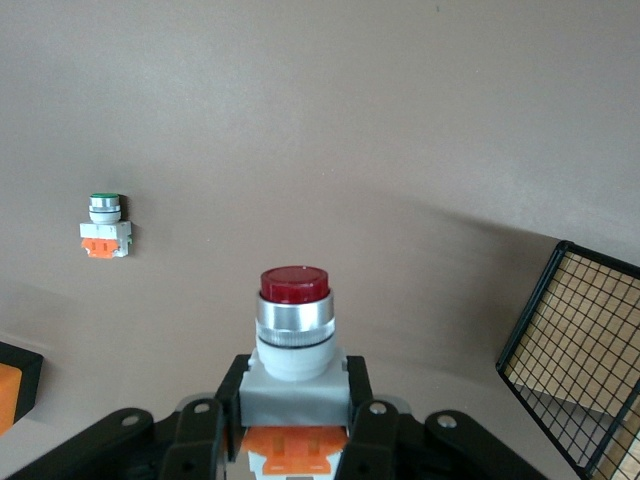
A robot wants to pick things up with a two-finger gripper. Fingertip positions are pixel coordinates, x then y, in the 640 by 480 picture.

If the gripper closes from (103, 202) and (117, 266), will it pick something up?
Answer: No

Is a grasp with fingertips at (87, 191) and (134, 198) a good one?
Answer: Yes

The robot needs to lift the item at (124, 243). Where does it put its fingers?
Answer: [[107, 186], [115, 258]]

